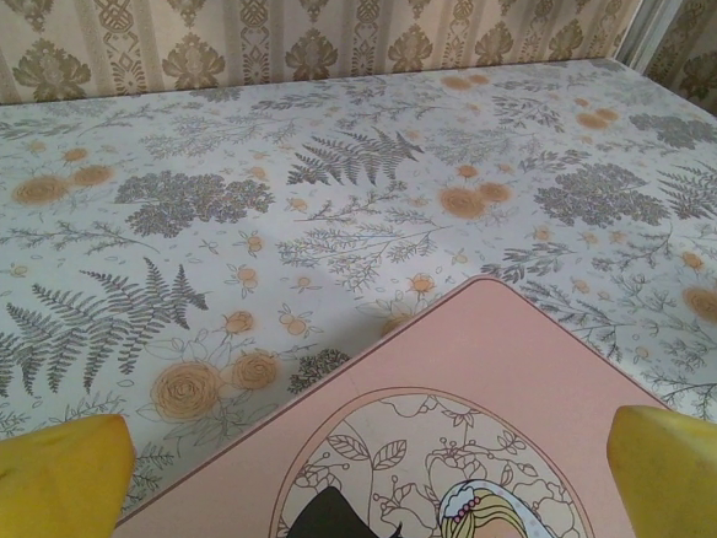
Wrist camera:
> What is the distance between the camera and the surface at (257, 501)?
6.6 in
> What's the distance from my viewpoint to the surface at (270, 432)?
7.3 in
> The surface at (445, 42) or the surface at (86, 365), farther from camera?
The surface at (445, 42)
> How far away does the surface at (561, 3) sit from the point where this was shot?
26.9 in
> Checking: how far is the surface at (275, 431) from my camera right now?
7.4 in
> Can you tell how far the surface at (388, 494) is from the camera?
6.9 in
